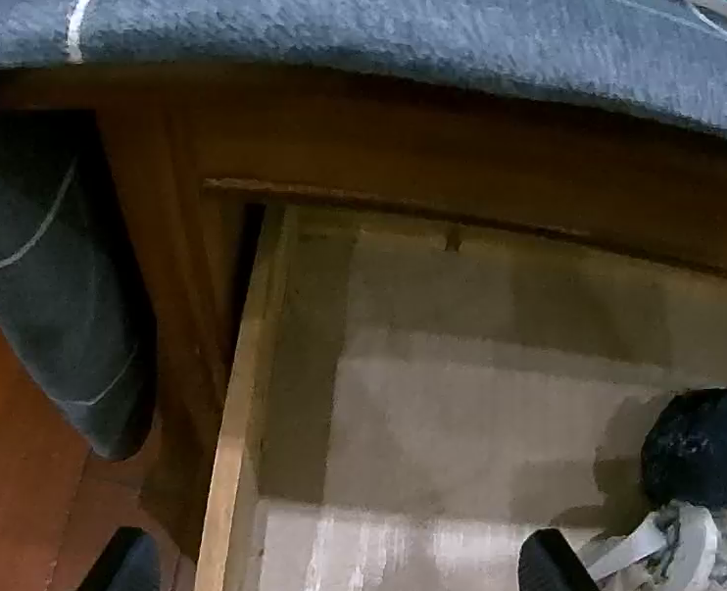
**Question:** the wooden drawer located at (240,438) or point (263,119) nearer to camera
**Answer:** point (263,119)

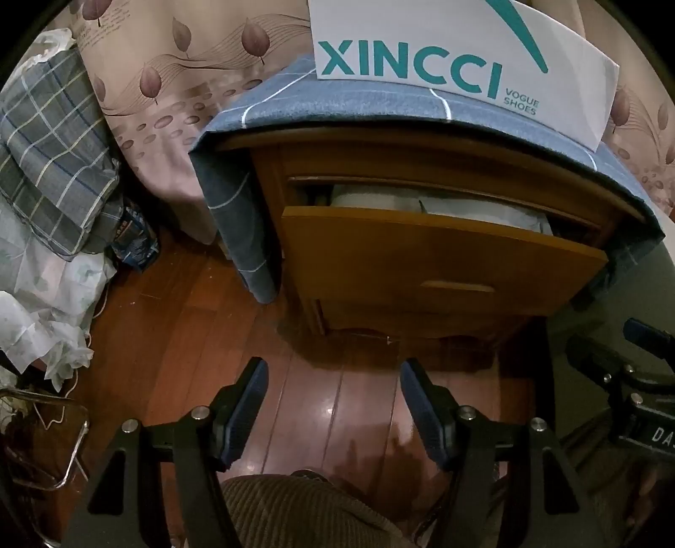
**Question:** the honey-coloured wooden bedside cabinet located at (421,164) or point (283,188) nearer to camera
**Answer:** honey-coloured wooden bedside cabinet located at (421,164)

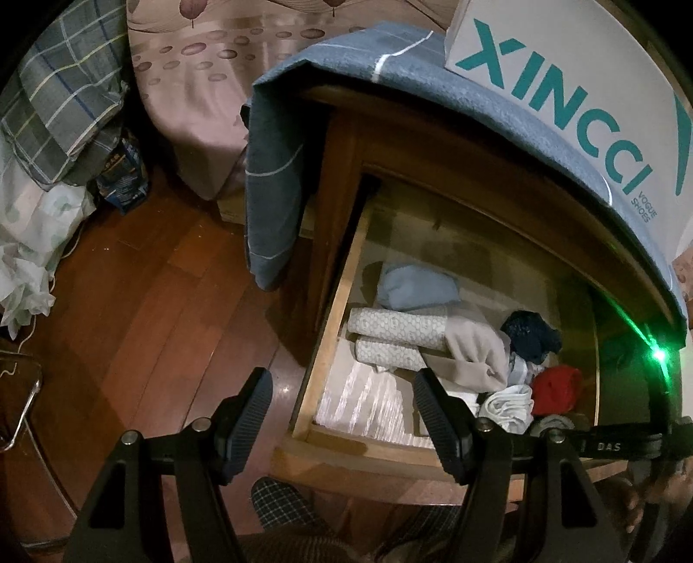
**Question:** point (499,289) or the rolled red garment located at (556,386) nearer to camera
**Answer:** rolled red garment located at (556,386)

